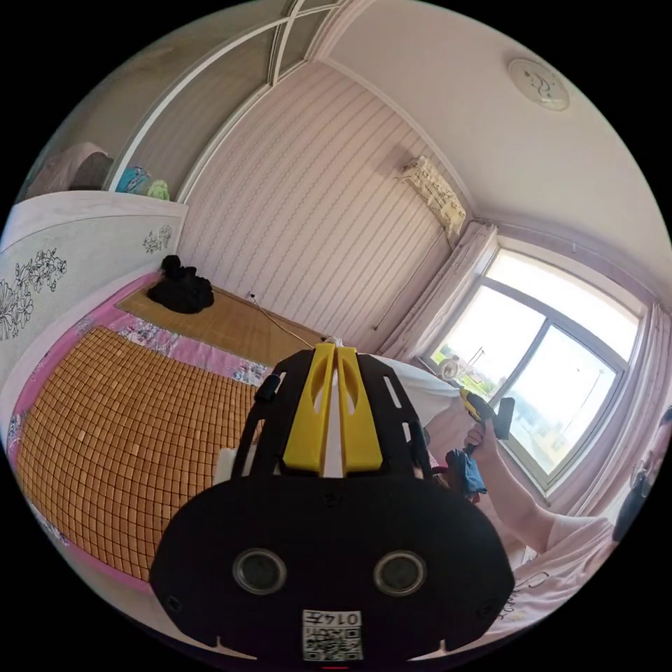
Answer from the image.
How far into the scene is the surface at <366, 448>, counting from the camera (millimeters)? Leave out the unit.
64

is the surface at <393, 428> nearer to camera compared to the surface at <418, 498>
Nope.

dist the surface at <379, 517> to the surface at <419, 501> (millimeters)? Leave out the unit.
13

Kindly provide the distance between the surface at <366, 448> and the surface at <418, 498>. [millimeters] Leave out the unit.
25

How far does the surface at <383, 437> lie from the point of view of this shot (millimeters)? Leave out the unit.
68

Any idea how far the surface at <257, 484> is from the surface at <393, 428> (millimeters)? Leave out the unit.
52

